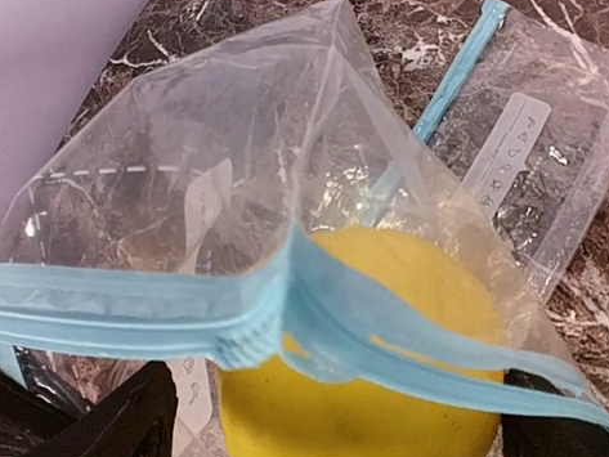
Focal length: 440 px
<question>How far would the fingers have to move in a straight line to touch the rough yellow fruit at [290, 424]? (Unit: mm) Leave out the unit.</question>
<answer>18</answer>
